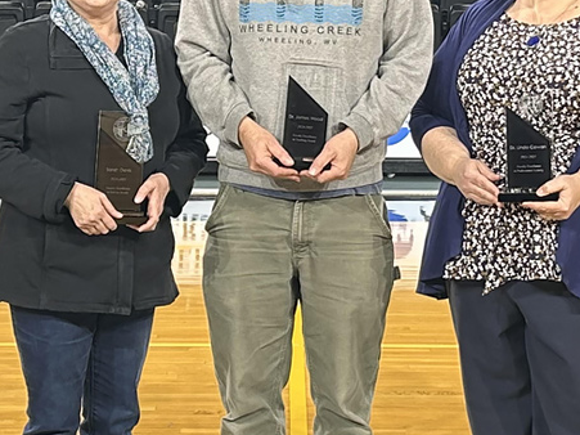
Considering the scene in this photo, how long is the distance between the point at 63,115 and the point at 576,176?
0.99 m

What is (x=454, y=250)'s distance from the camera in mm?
2944

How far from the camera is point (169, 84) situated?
2993mm

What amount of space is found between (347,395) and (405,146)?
228 inches

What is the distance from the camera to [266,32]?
2957 millimetres

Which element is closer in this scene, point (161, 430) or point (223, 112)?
point (223, 112)

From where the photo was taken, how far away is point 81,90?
2888 millimetres

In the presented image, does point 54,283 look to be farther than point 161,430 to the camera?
No

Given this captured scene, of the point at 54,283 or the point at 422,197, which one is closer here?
the point at 54,283

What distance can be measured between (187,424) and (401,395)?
0.70 metres

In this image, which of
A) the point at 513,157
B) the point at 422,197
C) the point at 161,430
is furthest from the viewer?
the point at 422,197

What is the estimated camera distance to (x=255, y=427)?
3033 millimetres

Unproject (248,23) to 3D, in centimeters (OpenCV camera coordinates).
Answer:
(-8, -38, 297)

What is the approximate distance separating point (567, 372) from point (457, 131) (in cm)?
52

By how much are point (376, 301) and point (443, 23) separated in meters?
6.38

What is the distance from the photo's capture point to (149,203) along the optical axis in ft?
9.51

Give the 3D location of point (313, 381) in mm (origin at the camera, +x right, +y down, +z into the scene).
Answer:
(48, 335, 3071)

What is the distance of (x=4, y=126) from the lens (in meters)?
2.89

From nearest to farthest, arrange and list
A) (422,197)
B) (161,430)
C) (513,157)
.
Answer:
(513,157) < (161,430) < (422,197)

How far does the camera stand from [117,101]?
2888 millimetres

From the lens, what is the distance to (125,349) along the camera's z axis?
9.80 feet

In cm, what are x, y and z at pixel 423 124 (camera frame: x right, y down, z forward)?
(27, -19, 302)

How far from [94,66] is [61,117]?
12 cm
